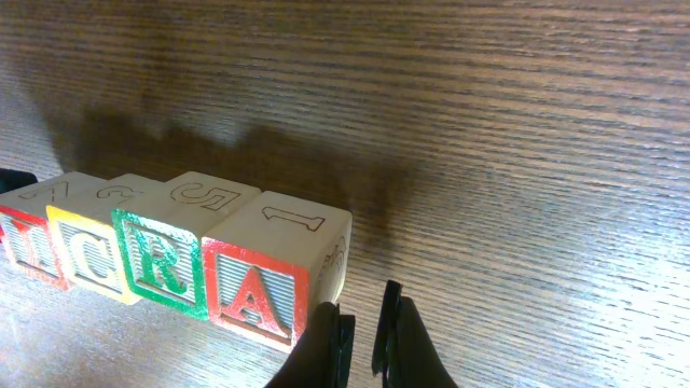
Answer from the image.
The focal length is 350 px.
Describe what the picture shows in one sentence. A row of pale wooden alphabet blocks with red, yellow and green framed letters sits on a brown wood-grain surface, with black gripper fingers at the bottom edge.
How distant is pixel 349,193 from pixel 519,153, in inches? 2
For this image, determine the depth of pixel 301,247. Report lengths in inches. 3
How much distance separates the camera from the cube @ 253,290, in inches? 3
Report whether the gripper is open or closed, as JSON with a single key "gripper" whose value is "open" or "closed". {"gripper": "open"}
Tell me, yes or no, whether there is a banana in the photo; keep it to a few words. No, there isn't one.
